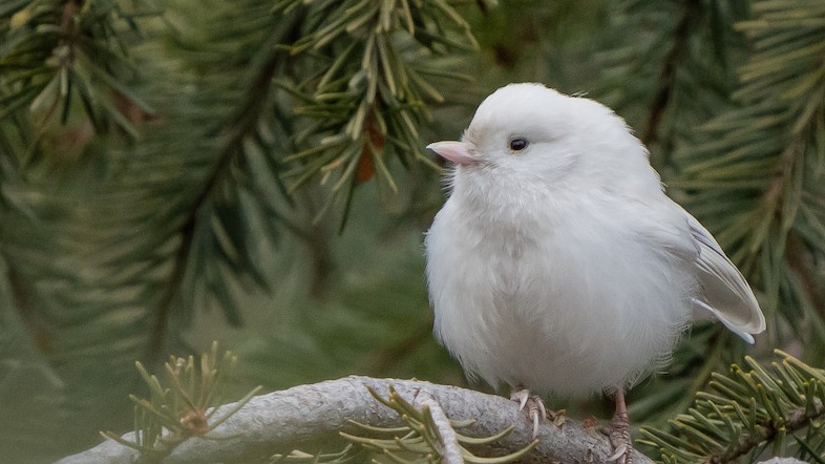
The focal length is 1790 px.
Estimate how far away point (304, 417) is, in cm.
31.1
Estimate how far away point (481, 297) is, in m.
0.41
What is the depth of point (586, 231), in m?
0.41
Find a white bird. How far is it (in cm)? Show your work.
Pixel: (569, 257)
Opposite edges: (474, 113), (649, 371)
Size in the image = √((649 - 474)² + (371 - 113)²) = 312 px
Actual size ≈ 7.3 cm
Distance = focal length × actual size / size in the image = 1790 × 7.3 / 312 = 41.9 cm
